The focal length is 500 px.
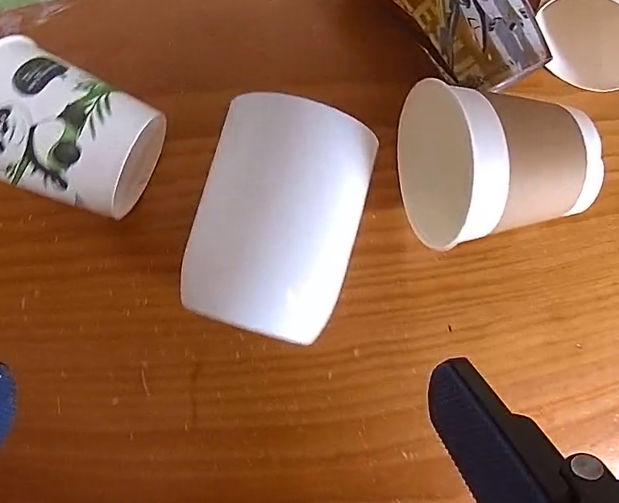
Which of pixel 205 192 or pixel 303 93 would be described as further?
pixel 303 93

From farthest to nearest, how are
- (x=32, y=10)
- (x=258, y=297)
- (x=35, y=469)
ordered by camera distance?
(x=32, y=10), (x=35, y=469), (x=258, y=297)

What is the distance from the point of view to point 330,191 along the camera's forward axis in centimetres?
19.1

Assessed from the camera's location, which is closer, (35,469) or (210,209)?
(210,209)

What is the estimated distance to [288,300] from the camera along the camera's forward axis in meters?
0.188

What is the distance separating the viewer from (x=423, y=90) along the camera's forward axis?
0.672 feet

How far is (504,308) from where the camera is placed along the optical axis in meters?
0.241

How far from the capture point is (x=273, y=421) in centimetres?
22.8

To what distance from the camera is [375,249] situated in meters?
0.242

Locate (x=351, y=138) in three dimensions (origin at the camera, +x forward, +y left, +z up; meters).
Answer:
(0.194, -0.018, 0.045)

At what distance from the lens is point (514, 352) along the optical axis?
238mm

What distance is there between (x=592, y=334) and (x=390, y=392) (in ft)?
0.398

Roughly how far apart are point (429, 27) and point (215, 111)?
11.8cm

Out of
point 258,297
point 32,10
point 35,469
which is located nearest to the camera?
point 258,297

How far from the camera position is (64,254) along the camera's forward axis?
233 millimetres

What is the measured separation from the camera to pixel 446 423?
0.108 metres

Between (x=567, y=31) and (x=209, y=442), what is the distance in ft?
0.973

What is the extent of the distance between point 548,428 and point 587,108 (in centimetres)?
18.3

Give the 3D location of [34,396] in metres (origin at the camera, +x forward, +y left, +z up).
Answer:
(0.221, 0.139, -0.078)

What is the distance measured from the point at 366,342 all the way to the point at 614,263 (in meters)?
0.155

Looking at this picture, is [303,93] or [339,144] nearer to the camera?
[339,144]

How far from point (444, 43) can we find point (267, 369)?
0.176 metres

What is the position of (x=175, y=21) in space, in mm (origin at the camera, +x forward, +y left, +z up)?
(255, 73, 132)
